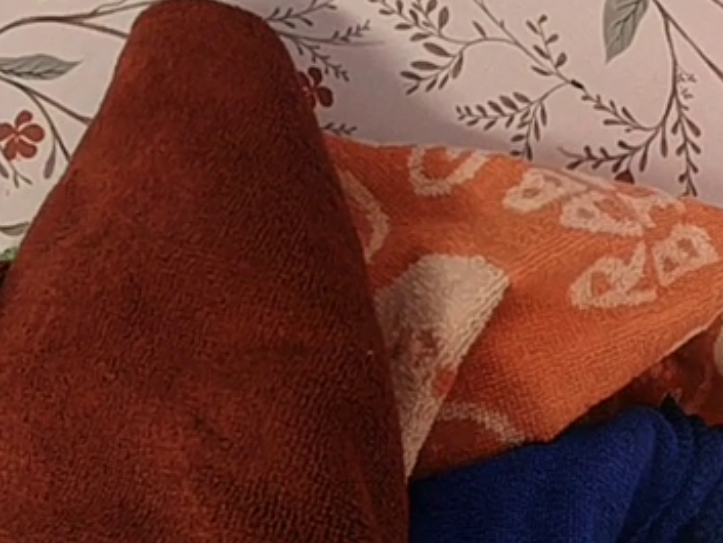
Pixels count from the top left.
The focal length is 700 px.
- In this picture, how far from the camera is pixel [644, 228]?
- Close to 16.9cm.
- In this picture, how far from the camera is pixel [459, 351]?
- Close to 14.9cm.
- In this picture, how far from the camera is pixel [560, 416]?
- Close to 15.6cm.
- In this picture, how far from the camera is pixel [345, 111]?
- Close to 20.7cm.
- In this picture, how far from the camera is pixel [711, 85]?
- Close to 22.5cm.
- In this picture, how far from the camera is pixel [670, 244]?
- Close to 17.1cm.
